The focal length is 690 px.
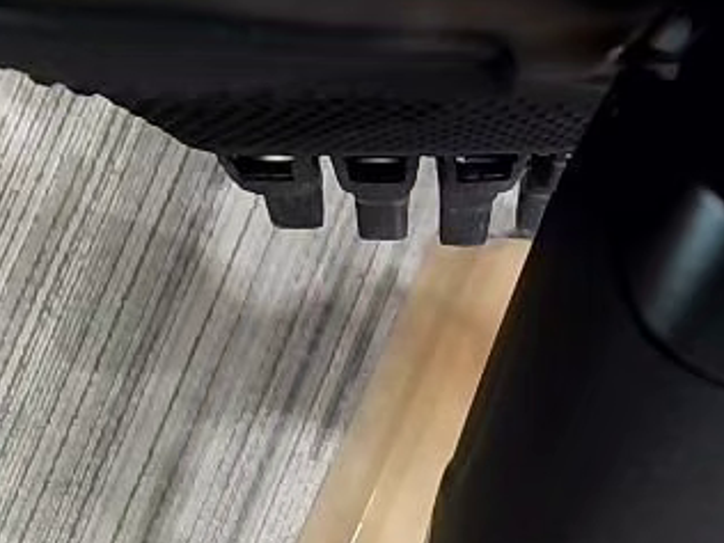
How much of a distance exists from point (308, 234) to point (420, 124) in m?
0.477

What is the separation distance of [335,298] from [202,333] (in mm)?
107

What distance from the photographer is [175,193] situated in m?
0.529

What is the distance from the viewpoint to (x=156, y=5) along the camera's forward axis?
0.198 feet

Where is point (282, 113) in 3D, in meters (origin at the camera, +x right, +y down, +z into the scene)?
(-0.009, -0.019, 0.087)

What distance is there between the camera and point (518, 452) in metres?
0.060

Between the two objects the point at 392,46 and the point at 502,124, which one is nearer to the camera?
the point at 392,46

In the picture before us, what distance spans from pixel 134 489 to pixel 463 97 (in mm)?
532

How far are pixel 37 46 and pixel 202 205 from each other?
18.81 inches

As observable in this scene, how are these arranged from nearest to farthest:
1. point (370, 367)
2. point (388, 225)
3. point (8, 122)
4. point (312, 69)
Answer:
point (312, 69) < point (388, 225) < point (8, 122) < point (370, 367)

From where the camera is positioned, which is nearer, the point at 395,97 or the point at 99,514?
the point at 395,97

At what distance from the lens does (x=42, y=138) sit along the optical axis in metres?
0.504

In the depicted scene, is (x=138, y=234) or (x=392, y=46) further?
(x=138, y=234)

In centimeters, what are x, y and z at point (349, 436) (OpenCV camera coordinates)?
(-1.0, 14.0, 58.6)

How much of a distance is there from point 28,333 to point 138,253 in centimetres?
9.1

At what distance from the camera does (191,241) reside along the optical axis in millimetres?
535

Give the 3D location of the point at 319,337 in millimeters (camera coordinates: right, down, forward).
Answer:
(-34, 55, 573)

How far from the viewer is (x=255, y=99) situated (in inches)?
3.15

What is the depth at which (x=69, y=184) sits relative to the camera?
510mm

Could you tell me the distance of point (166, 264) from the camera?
20.92 inches

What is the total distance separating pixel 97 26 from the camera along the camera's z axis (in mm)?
63

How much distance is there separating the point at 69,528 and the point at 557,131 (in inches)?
21.40

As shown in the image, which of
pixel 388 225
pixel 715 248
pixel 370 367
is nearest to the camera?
pixel 715 248
